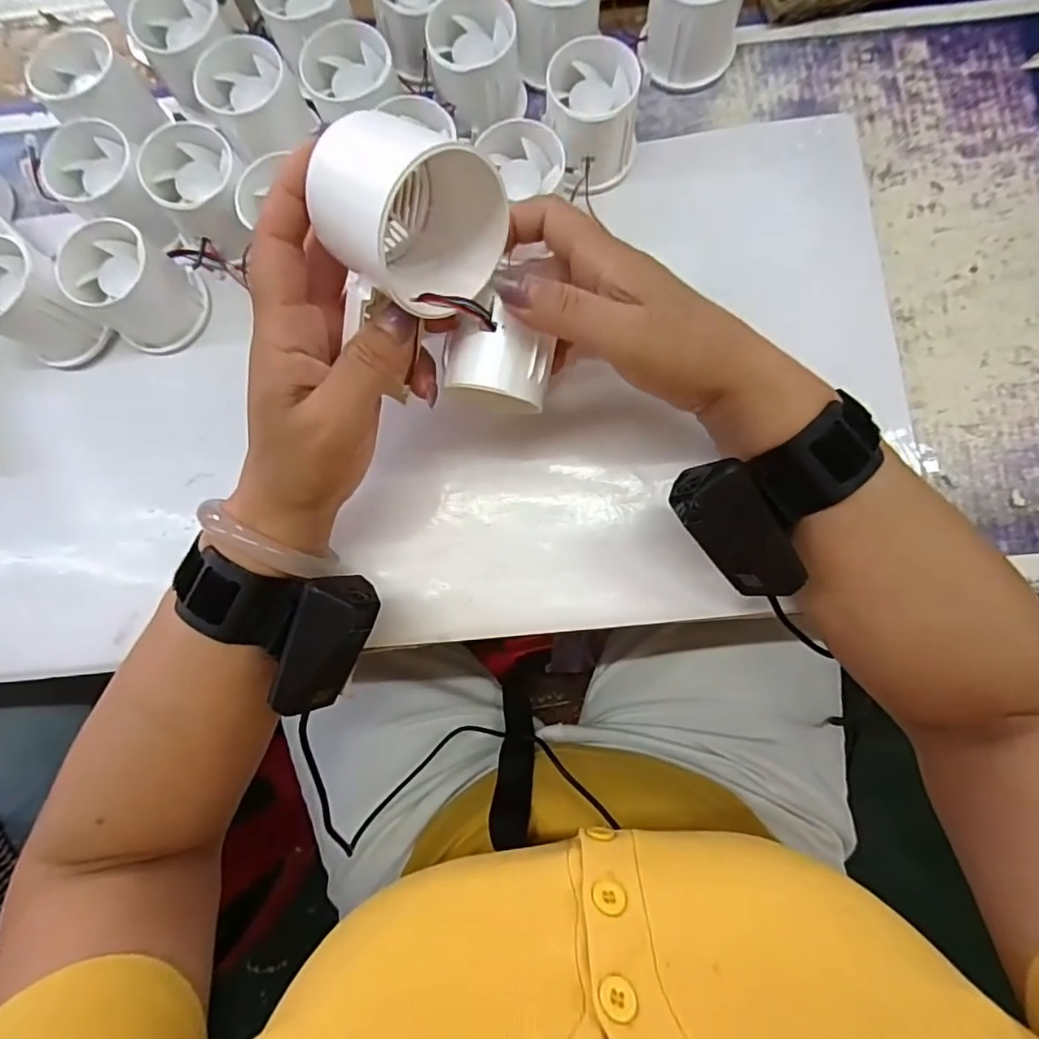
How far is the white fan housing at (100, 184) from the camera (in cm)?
32.4
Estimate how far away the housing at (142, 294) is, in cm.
31.7
